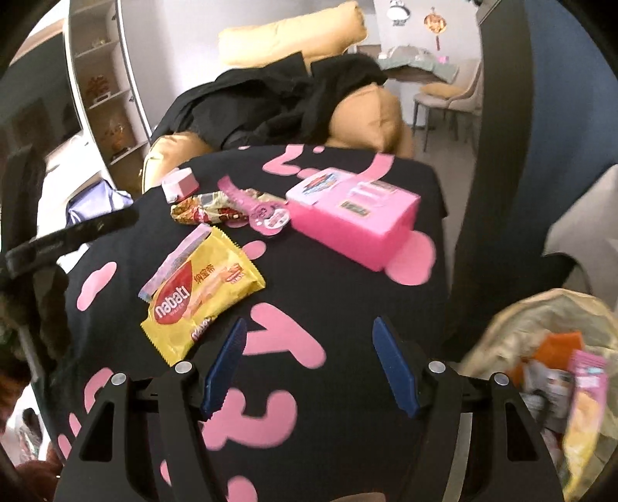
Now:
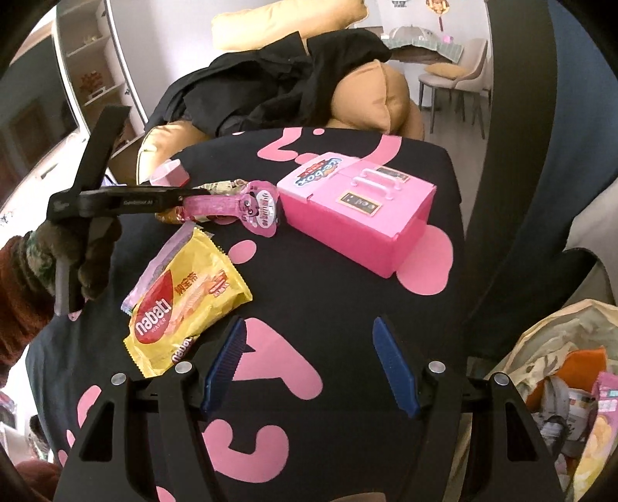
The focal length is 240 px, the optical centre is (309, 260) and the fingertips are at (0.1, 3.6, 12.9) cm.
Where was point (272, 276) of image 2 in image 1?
[280, 269]
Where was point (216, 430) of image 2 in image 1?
[230, 399]
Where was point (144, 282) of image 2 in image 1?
[163, 272]
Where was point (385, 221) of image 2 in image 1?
[375, 223]
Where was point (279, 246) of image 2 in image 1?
[285, 245]
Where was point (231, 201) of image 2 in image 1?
[244, 206]
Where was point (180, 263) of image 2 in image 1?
[200, 255]
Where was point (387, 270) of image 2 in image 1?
[377, 265]
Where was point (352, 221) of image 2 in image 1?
[349, 223]
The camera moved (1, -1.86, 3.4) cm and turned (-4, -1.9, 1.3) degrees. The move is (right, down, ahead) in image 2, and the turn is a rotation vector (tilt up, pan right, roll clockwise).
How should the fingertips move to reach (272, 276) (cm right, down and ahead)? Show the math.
Same point in image 1: (280, 269)
Lens distortion: small
Corrected for the turn = (280, 269) rotated by (4, 1.9, -1.3) degrees = (288, 253)
Parallax in y = 253 - 276 = -23 px
Pixels from centre = 253 - 260 = -7 px
Depth = (focal length × move down - pixels from centre × move ahead) / parallax = (240 × (-1.86) - (-7) × 3.4) / (-23) = (-446.4 - (-23.8)) / (-23) = -422.6 / (-23) = 18.4 cm
Right of the camera = (x - centre x) × depth / focal length = (272 - 309) × 18.4 / 240 = -2.8 cm
Down from the camera = (y - centre y) × depth / focal length = (276 - 260) × 18.4 / 240 = 1.2 cm
Offset = (right, down, depth) - fingertips = (-2.8, 1.2, 18.4) - (0.1, 3.6, 12.9) = (-2.9, -2.4, 5.5) cm
Is that point where the fingertips would close? no
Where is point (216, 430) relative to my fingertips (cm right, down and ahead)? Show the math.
Same point in image 1: (230, 399)
Lens distortion: too large to triangulate
Depth by eye ≈ 11.3 cm
Right of the camera ≈ -5.8 cm
Down from the camera ≈ 10.6 cm
Offset = (right, down, depth) - fingertips = (-5.8, 10.6, 11.3) - (0.1, 3.6, 12.9) = (-5.9, 7.0, -1.6) cm
Is that point where the fingertips would close? no
